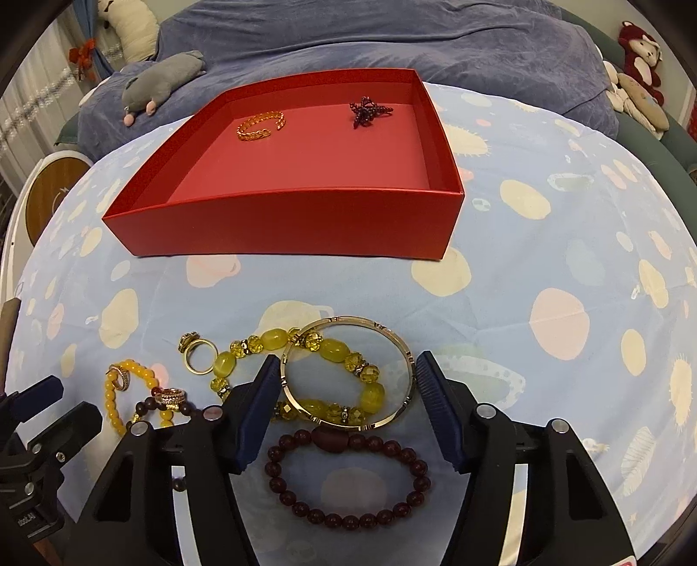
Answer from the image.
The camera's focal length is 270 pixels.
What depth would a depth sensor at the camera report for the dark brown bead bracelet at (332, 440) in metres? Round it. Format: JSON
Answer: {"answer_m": 0.10}
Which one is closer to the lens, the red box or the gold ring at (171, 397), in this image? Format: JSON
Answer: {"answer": "gold ring"}
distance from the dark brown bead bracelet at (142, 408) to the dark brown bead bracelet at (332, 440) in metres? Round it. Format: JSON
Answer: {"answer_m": 0.11}
